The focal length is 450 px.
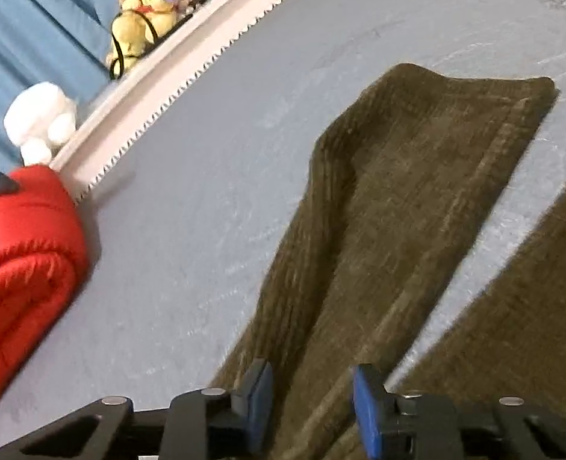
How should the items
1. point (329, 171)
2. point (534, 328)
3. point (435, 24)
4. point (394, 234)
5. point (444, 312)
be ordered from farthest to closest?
point (435, 24), point (329, 171), point (394, 234), point (444, 312), point (534, 328)

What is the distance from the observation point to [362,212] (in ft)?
1.245

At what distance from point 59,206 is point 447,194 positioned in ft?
2.860

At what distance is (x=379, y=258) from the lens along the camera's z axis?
1.100 feet

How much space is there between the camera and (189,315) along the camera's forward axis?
0.477 m

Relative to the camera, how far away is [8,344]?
2.554 ft

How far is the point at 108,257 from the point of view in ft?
2.588

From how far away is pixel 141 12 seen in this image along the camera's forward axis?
1314mm

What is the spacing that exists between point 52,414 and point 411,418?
0.667 m

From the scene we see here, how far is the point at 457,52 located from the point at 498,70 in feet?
0.268

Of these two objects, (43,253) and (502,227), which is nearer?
(502,227)

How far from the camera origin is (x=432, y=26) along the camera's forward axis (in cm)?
53.8

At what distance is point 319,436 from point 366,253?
14.8 cm

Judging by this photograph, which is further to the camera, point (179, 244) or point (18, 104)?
point (18, 104)

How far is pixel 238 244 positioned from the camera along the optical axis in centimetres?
50.0

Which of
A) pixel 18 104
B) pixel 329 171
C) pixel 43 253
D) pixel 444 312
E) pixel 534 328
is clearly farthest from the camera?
pixel 18 104

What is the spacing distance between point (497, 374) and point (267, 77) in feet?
2.394

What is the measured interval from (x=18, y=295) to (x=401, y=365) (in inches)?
29.67

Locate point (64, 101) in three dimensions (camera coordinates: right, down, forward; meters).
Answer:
(-0.694, -0.416, 1.272)

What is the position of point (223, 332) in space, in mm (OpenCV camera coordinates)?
(-57, 95, 417)

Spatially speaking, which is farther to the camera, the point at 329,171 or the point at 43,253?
the point at 43,253

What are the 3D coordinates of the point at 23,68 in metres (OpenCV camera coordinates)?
(-1.123, -0.713, 1.630)

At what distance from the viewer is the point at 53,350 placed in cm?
72.7
